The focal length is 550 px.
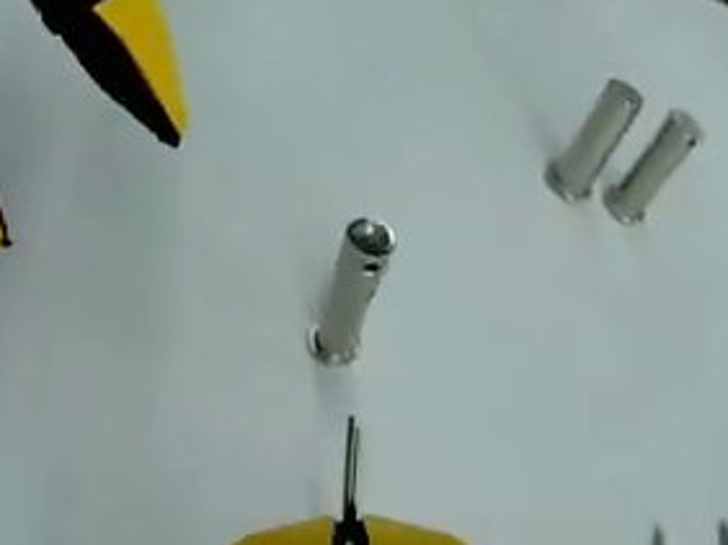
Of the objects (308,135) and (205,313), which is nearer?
(205,313)

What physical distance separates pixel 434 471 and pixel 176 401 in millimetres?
89

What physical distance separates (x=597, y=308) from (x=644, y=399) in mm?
46

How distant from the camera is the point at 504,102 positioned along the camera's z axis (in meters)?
0.298

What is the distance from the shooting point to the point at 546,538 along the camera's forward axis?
0.168 m

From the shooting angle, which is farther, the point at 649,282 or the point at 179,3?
the point at 179,3

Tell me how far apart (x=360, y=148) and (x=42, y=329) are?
6.25 inches

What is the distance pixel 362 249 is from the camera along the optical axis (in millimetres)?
140

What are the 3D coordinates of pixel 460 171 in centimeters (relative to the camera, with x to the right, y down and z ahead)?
(4.7, -4.8, 25.6)

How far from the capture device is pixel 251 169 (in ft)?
0.753

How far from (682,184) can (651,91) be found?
0.102m

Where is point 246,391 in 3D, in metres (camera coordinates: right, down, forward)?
(-0.039, 0.040, 0.176)

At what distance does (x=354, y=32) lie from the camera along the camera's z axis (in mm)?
307

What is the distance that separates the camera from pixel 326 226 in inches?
8.70

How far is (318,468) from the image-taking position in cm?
16.7

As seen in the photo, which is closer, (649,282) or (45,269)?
(45,269)

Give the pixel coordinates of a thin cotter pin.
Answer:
(352, 468)

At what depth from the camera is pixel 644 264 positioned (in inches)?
9.87
